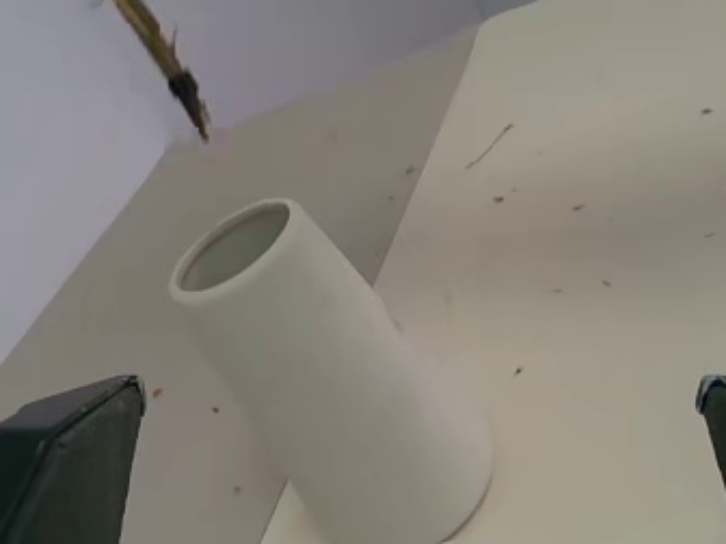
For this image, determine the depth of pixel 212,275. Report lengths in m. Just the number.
0.320

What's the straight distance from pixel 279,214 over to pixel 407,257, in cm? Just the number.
22.6

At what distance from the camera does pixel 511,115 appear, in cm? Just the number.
60.3

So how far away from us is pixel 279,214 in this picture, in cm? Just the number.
31.2

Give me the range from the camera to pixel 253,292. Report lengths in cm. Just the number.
28.9

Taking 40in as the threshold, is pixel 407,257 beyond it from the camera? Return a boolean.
False

